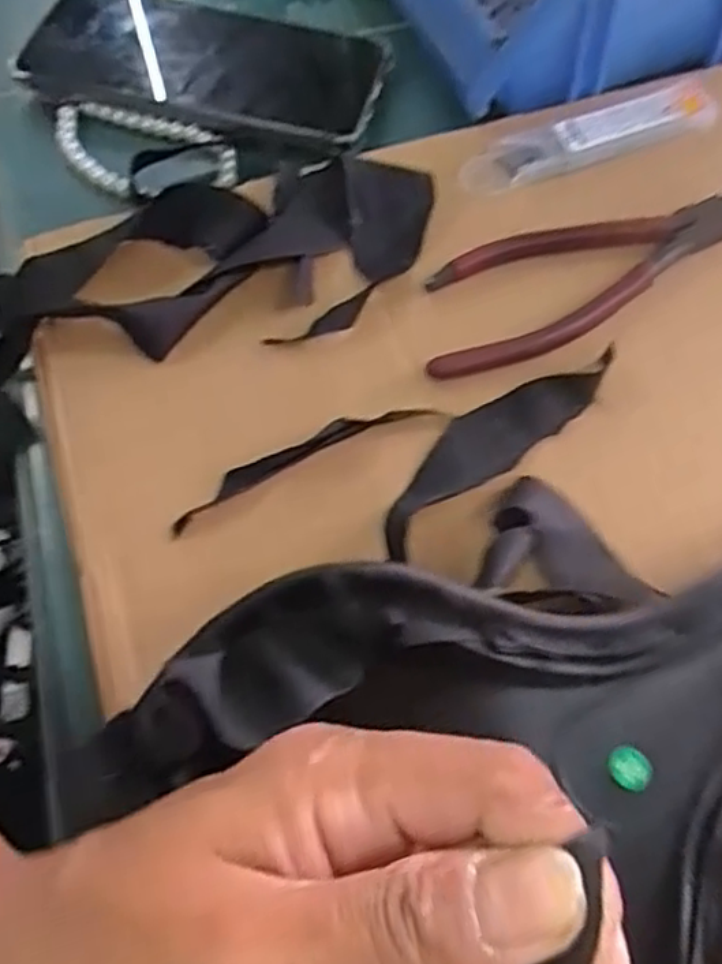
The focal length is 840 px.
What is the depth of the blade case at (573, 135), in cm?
38.1
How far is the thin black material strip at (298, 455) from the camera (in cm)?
29.9
